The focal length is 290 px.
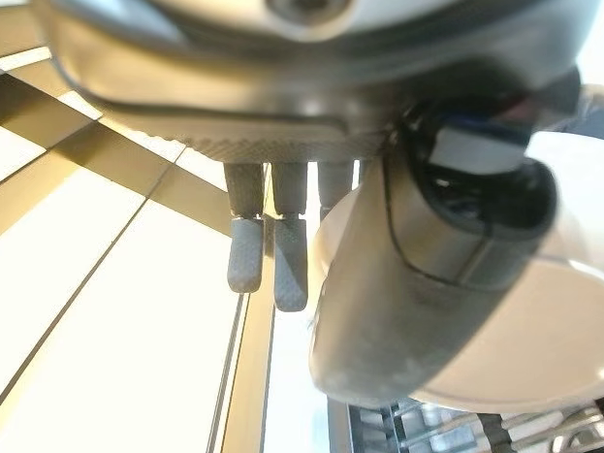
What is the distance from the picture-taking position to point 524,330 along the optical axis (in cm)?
15.1

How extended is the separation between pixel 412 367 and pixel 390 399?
2.4cm

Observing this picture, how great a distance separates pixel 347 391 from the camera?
0.309ft

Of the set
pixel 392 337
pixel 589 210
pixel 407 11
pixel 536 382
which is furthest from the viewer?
pixel 536 382

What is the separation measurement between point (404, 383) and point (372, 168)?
59 mm

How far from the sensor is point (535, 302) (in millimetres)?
135

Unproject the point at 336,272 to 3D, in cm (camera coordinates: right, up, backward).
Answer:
(0.9, -1.3, -8.0)

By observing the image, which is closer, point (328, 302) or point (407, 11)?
point (407, 11)

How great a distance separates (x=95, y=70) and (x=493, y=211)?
0.227ft

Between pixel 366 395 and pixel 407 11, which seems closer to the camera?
pixel 407 11

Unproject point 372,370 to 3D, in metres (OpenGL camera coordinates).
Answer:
(0.020, -0.040, -0.080)

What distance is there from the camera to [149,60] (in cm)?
4.8

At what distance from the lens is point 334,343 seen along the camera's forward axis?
0.084m

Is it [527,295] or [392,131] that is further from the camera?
[527,295]

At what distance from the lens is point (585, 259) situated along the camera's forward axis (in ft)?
0.367

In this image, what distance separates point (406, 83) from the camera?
4.8 centimetres

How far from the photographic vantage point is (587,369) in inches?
6.17

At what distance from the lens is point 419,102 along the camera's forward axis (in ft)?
0.165

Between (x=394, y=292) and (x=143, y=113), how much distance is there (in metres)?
0.061

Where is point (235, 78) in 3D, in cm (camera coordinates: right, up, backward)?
(-1.1, 2.4, -4.9)

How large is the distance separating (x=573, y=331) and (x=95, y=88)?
20.7cm

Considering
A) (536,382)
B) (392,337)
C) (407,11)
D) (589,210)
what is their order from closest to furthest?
(407,11) < (392,337) < (589,210) < (536,382)

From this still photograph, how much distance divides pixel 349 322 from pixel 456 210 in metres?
0.042
